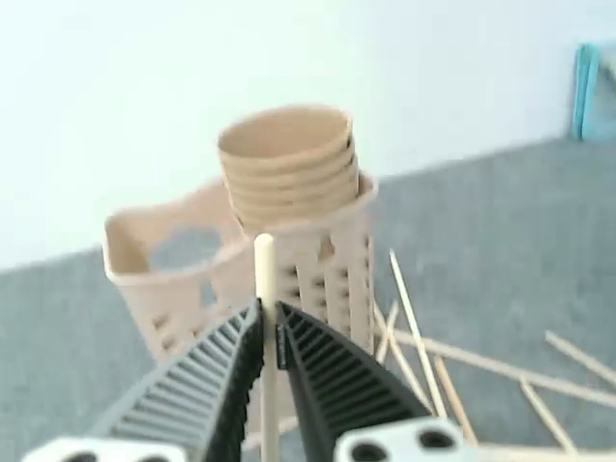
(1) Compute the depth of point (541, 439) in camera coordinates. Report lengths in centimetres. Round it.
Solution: The depth is 26 cm.
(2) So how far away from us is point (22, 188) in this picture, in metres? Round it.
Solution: Roughly 0.46 m from the viewpoint.
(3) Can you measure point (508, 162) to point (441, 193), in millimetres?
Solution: That's roughly 106 mm.
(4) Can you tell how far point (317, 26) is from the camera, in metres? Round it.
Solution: Around 0.46 m.
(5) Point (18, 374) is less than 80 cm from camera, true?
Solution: yes
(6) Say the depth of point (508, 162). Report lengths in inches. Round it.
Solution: Around 20 in.
